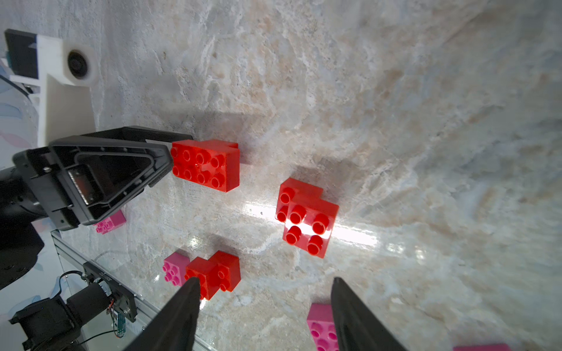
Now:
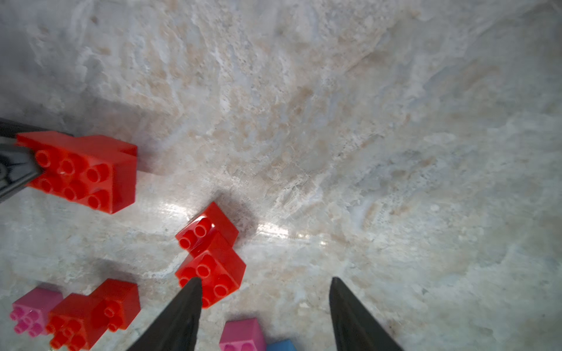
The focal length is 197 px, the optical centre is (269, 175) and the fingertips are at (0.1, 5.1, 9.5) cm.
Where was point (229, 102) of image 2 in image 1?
[314, 98]
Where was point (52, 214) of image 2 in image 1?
[185, 199]
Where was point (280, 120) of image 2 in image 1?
[365, 107]
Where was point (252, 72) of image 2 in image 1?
[336, 66]
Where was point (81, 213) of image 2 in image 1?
[202, 198]
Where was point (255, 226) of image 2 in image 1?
[340, 212]
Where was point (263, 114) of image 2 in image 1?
[347, 103]
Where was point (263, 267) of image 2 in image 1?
[349, 254]
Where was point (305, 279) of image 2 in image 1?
[397, 272]
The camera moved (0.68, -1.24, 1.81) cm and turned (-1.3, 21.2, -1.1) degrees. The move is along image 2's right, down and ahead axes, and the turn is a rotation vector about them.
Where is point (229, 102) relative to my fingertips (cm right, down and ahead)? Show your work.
Same point in image 1: (314, 98)
Lens distortion: small
With the camera's turn undone = (314, 98) rotated by (1.3, -21.2, 1.1) degrees = (242, 94)
Shift in x = 242 - 229 = 13 px
Pixels from centre = 242 - 269 = -27 px
Depth = (focal length * move right - pixels from centre * move ahead) / shift = (197 * 0.68 - (-27) * 1.81) / 13 = (133.96 - (-48.87)) / 13 = 182.83 / 13 = 14.1 cm
Right of the camera ≈ -2.8 cm
Down from the camera ≈ -4.9 cm
Offset = (right, down, depth) - fingertips = (-2.8, -4.9, 14.1) - (0.1, 5.1, 9.5) = (-2.9, -10.0, 4.6) cm
Between the fingers? no
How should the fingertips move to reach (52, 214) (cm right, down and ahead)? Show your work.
Same point in image 1: (185, 199)
Lens distortion: small, but non-square pixels can throw off triangulation
Depth by eye ≈ 17.9 cm
Right of the camera ≈ -19.7 cm
Down from the camera ≈ 3.3 cm
Offset = (right, down, depth) - fingertips = (-19.7, 3.3, 17.9) - (0.1, 5.1, 9.5) = (-19.8, -1.8, 8.4) cm
Between the fingers? no
